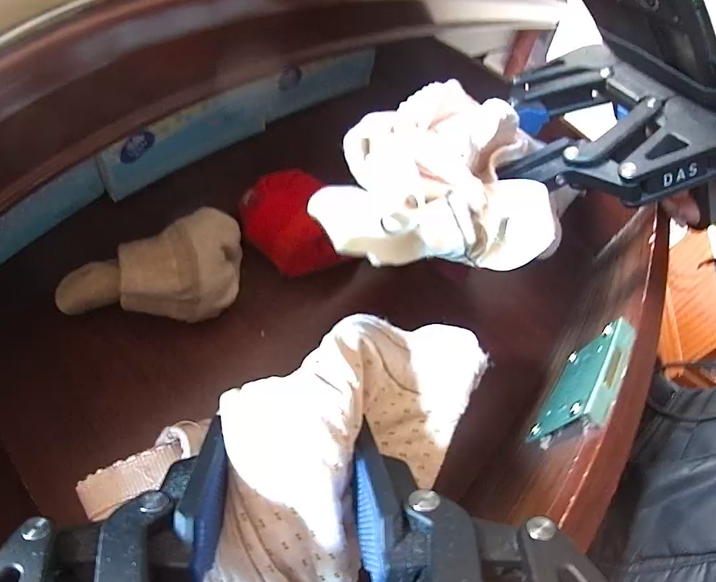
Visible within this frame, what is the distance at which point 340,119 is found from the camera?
12.07 inches

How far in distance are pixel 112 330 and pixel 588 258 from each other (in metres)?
0.330

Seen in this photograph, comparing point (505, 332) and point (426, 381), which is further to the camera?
point (505, 332)

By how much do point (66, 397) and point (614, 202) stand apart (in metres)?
0.368

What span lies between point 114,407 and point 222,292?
75 millimetres

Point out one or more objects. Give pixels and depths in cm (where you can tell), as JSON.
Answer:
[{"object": "open dark wooden drawer", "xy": [75, 376], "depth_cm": 15.4}, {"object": "green metal lock plate", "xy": [579, 389]}, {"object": "beige rolled sock", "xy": [172, 266]}]

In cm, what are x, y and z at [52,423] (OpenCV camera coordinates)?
(-14.2, 6.1, 13.9)

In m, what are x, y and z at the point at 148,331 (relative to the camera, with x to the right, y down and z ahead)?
(-0.103, 0.019, 0.178)

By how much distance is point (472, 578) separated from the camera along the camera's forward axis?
2.00 inches

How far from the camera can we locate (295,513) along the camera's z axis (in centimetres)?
7.8

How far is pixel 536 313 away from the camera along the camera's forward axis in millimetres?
240

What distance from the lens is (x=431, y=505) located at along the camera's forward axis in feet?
0.231

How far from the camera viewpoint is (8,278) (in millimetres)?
171

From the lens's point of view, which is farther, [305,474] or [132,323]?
[132,323]

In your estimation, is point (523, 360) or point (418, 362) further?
point (523, 360)

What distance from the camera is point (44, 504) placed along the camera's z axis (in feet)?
0.388

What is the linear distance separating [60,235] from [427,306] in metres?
0.228

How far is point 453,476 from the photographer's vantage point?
6.87 inches
